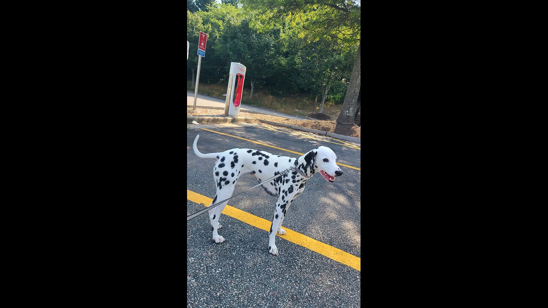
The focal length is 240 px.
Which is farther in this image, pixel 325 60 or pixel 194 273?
pixel 325 60

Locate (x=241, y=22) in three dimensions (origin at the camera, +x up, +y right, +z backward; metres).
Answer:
(11.31, -2.80, -20.89)

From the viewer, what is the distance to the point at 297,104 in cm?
2167

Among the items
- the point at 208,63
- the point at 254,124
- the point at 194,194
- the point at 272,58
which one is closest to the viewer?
the point at 194,194

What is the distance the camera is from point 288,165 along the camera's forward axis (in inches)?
93.1

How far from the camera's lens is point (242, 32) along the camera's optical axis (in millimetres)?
20938

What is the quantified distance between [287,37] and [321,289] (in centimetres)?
1985

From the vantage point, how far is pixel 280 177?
236cm

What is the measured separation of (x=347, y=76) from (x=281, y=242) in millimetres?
17507

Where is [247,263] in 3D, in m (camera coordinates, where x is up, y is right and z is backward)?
(-0.95, -0.23, -2.11)

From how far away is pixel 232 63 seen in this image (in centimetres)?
1016

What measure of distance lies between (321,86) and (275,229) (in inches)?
673

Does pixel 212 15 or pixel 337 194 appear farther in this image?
pixel 212 15

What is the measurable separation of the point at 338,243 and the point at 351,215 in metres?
0.68

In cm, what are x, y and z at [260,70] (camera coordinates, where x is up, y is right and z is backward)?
(728, -117, -2122)

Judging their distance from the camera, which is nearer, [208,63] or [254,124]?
[254,124]

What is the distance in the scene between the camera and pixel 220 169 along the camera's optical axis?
91.4 inches

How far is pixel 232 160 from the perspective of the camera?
7.73ft

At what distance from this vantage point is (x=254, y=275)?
1.98 m

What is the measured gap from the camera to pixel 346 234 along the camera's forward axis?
2691 mm

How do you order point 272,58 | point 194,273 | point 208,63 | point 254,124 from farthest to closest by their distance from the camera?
1. point 208,63
2. point 272,58
3. point 254,124
4. point 194,273

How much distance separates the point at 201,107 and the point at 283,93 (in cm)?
1292

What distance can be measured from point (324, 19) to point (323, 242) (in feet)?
35.2
